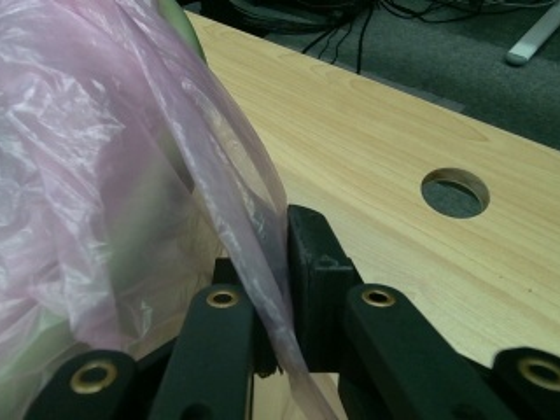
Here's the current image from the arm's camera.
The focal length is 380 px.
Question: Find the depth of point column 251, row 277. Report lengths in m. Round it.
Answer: Approx. 0.07 metres

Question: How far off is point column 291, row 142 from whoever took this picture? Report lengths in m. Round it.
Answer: Approx. 0.35 metres

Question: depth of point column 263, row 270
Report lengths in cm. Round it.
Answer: Approx. 8 centimetres

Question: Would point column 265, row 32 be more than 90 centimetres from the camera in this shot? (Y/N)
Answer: Y

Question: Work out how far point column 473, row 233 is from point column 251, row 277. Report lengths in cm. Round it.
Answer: Approx. 26 centimetres

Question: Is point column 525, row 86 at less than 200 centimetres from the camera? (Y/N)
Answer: Y

